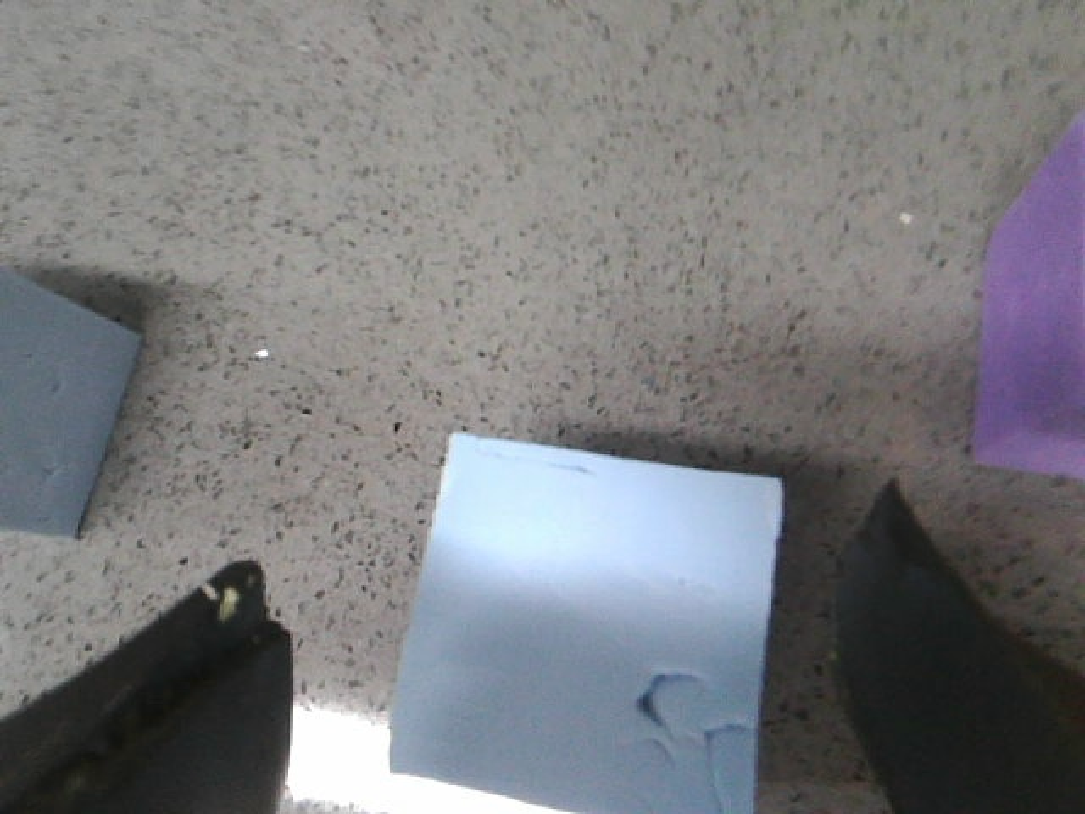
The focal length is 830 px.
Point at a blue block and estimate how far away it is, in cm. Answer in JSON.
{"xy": [582, 665], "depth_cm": 14.0}
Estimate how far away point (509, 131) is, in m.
0.241
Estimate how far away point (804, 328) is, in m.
0.210
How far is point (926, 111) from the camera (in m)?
0.220
